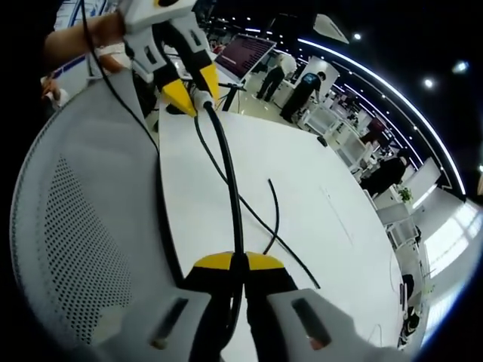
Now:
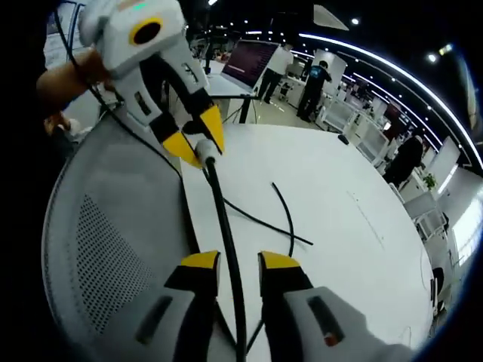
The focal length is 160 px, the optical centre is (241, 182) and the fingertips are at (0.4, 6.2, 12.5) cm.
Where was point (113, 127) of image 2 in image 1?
[103, 90]
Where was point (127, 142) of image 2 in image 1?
[114, 110]
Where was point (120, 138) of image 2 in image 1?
[107, 105]
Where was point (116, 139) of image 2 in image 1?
[103, 105]
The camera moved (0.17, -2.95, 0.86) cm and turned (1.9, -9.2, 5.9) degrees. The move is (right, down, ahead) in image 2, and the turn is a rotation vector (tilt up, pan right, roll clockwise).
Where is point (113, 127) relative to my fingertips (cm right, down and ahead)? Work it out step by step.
Same point in image 1: (103, 90)
Lens distortion: too large to triangulate
Depth by eye ≈ 17.0 cm
Right of the camera ≈ -19.0 cm
Down from the camera ≈ -8.3 cm
Offset = (right, down, depth) - fingertips = (-19.0, -8.3, 17.0) - (0.4, 6.2, 12.5) = (-19.4, -14.5, 4.5) cm
Between the fingers? no
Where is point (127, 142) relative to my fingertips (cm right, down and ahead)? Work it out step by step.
Same point in image 1: (114, 110)
Lens distortion: too large to triangulate
Depth by eye ≈ 20.4 cm
Right of the camera ≈ -18.2 cm
Down from the camera ≈ -6.5 cm
Offset = (right, down, depth) - fingertips = (-18.2, -6.5, 20.4) - (0.4, 6.2, 12.5) = (-18.6, -12.7, 7.9) cm
Between the fingers? no
